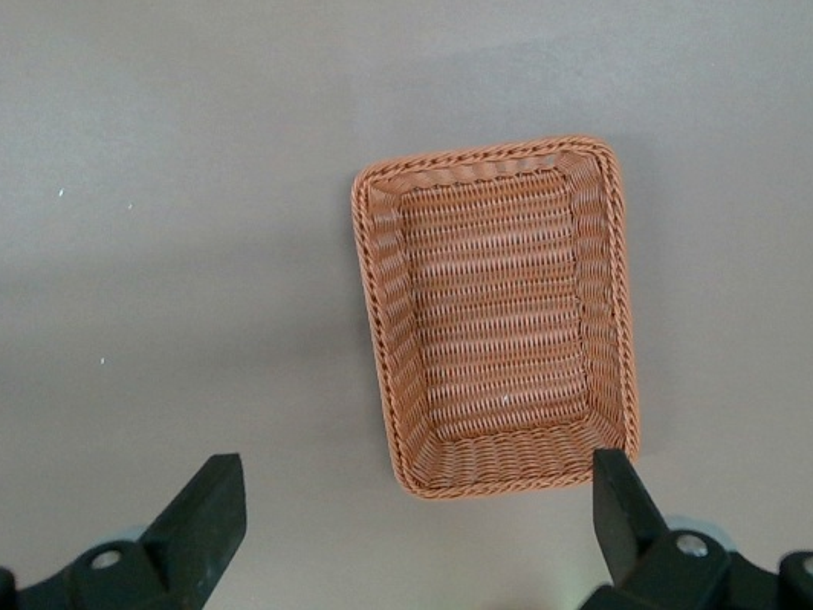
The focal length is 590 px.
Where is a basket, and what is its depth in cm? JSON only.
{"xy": [491, 246], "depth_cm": 59.7}
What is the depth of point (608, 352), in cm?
57.5
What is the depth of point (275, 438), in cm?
64.2
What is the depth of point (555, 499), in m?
0.65
